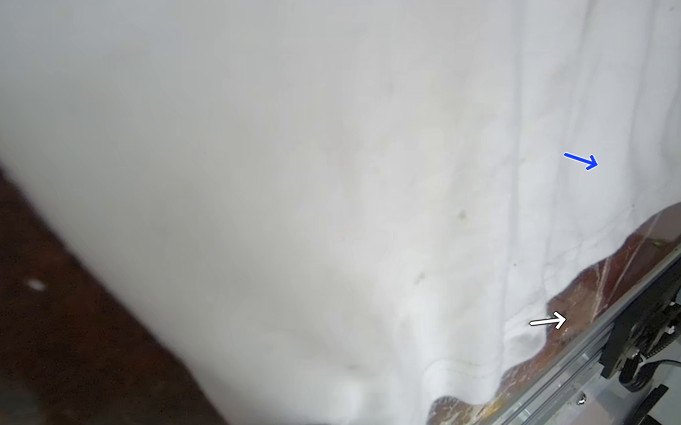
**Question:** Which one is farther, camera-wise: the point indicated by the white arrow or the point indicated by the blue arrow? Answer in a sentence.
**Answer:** The point indicated by the white arrow lies farther out.

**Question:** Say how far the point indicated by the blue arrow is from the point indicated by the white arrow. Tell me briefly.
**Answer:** Roughly 9.8 cm.

